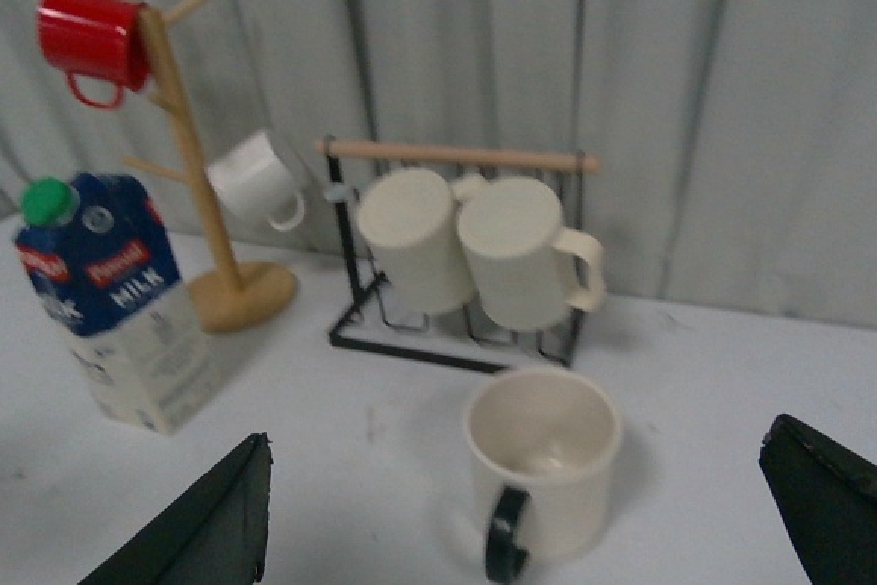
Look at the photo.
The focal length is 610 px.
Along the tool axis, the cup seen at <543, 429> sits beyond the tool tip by 25 centimeters.
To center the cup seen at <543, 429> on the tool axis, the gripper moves 6 centimeters to the right and 23 centimeters down.
